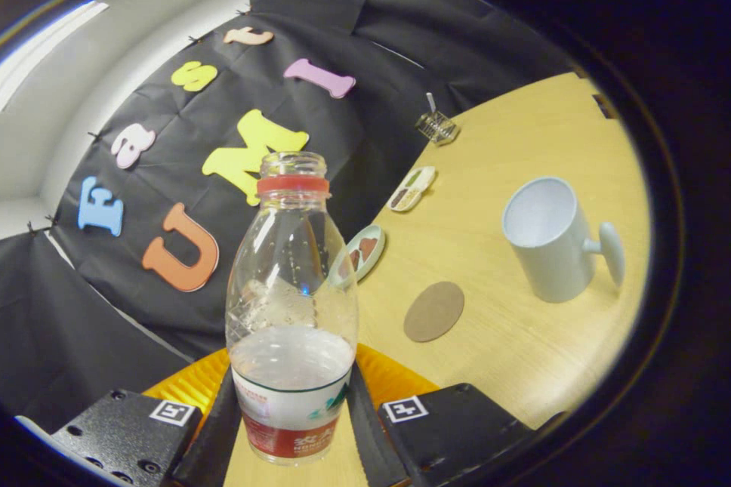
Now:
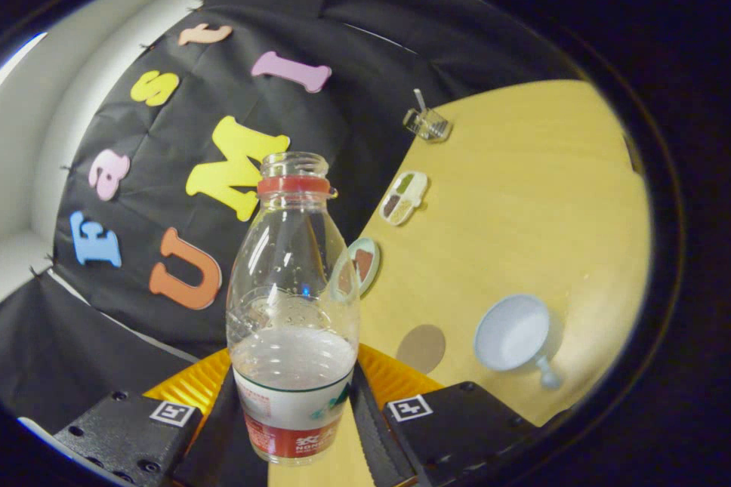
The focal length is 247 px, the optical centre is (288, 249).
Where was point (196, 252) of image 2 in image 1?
[199, 230]
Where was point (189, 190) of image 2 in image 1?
[205, 170]
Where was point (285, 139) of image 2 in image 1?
[304, 135]
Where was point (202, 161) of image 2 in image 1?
[223, 145]
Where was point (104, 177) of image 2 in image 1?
[127, 147]
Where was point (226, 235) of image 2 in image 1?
[232, 217]
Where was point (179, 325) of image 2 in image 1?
[163, 307]
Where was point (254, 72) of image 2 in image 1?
[286, 75]
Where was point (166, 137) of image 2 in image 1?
[194, 120]
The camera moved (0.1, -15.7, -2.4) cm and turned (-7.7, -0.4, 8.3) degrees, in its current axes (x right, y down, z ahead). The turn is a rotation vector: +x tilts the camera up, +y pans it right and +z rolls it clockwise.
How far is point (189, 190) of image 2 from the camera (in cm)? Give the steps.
Same point in image 1: (205, 170)
Lens distortion: too large to triangulate
Depth by eye ≈ 80.4 cm
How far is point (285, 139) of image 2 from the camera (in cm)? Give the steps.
Same point in image 1: (304, 135)
Lens distortion: too large to triangulate
Depth by eye ≈ 73.8 cm
